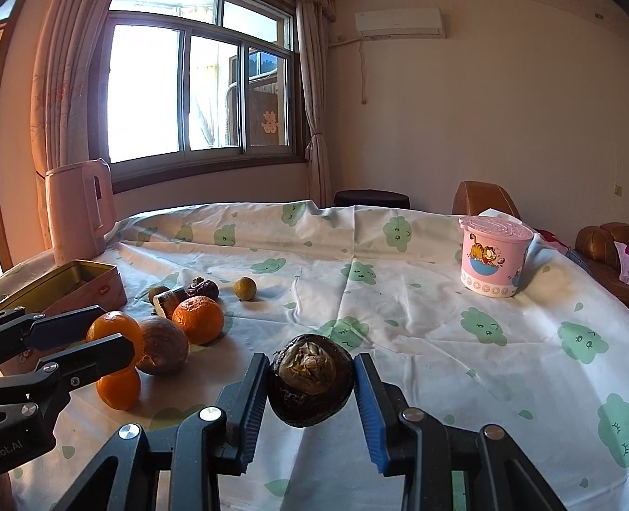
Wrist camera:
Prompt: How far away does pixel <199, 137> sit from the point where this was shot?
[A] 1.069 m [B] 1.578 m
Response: B

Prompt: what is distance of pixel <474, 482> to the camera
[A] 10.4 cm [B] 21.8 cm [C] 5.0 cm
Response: C

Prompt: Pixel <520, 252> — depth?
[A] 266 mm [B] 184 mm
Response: A

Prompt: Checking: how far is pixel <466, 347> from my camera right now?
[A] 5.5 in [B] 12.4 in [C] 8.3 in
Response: C

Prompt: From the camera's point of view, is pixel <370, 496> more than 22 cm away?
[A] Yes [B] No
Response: B

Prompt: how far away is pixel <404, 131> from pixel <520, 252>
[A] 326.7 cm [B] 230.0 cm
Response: B

